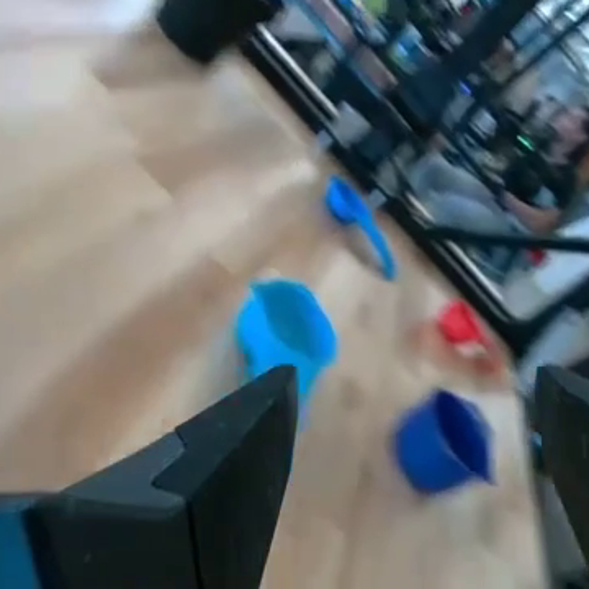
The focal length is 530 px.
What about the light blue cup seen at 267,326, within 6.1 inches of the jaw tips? No.
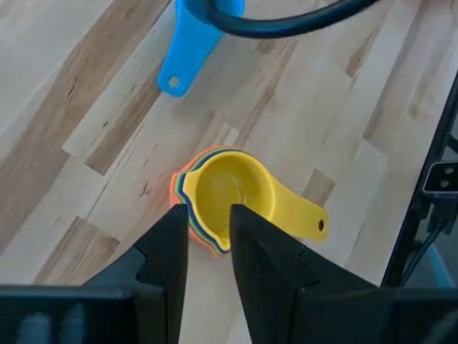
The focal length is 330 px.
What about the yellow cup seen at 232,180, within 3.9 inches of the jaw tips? No.
